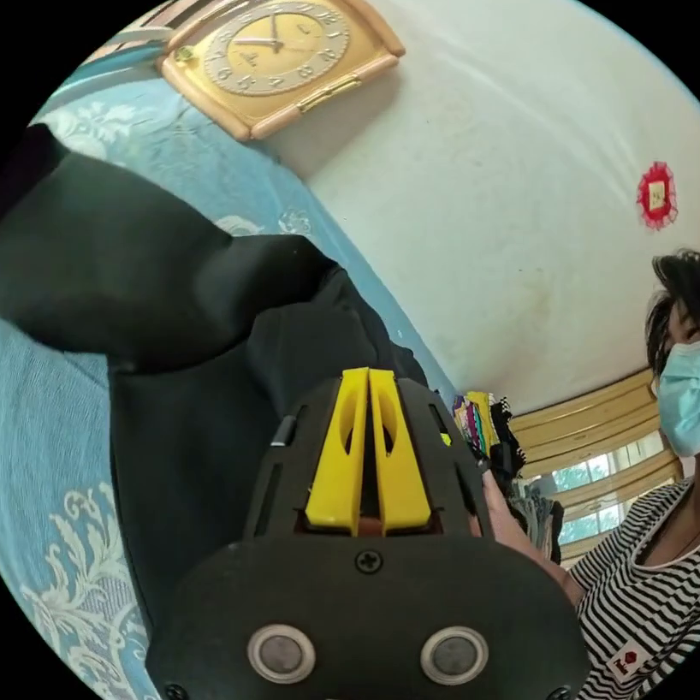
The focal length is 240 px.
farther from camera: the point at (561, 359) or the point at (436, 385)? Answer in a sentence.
The point at (561, 359) is farther.
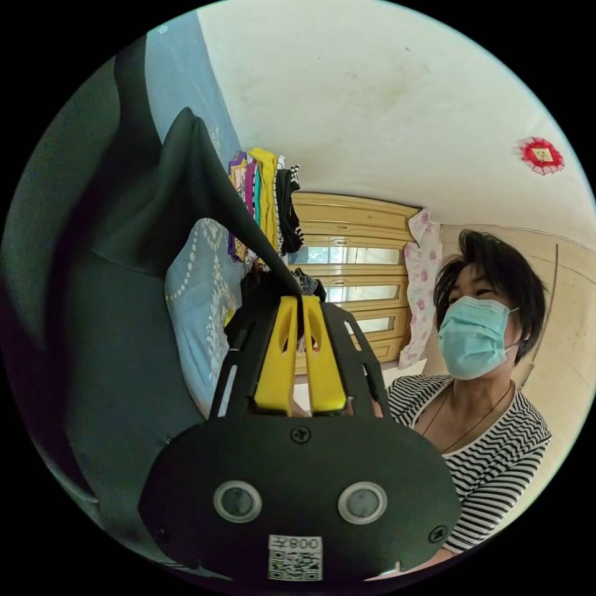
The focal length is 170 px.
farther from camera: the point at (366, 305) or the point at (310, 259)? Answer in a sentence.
The point at (366, 305) is farther.
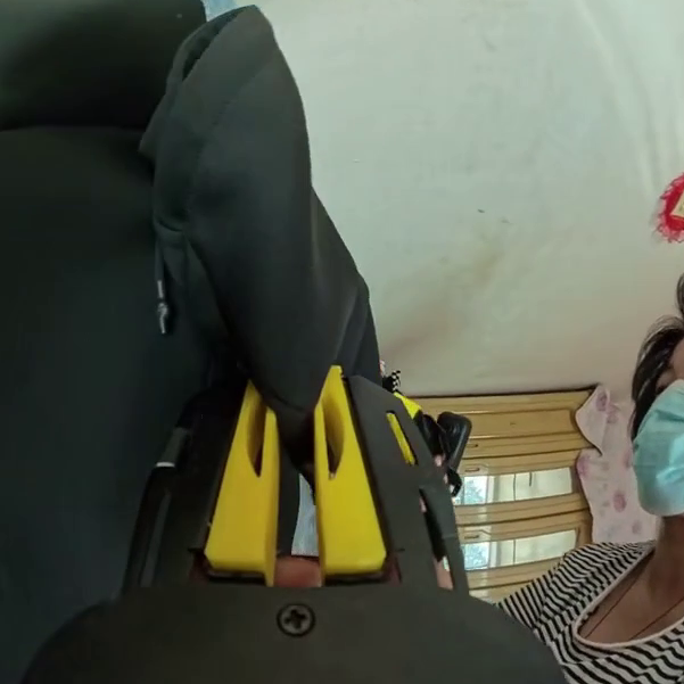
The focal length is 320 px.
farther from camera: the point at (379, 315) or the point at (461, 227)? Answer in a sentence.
The point at (379, 315) is farther.
